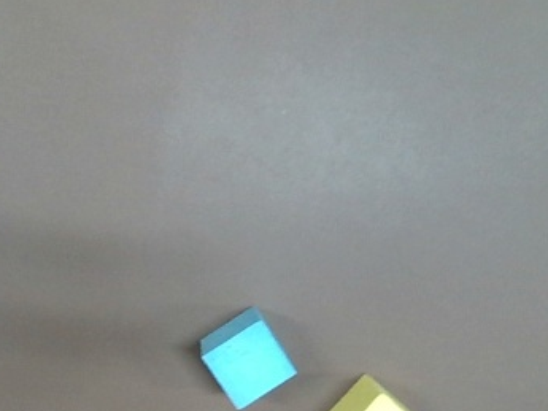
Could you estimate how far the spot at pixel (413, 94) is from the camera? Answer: Somewhere near 587 millimeters.
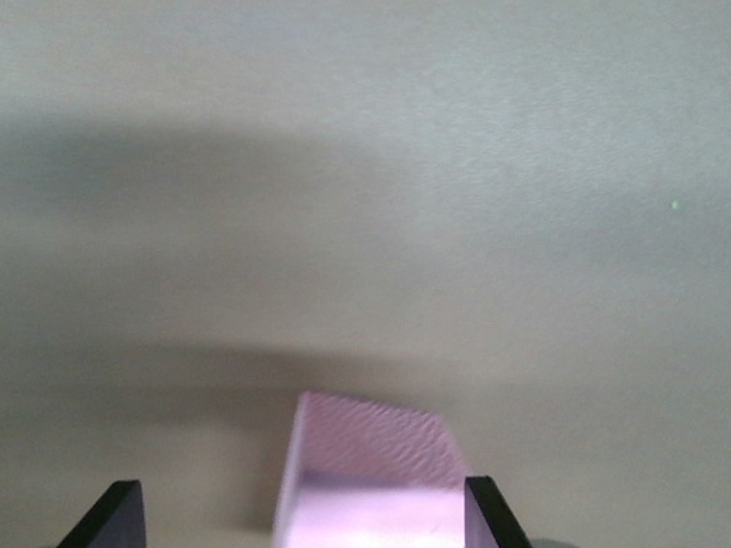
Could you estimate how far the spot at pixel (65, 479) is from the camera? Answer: Somewhere near 223 millimeters.
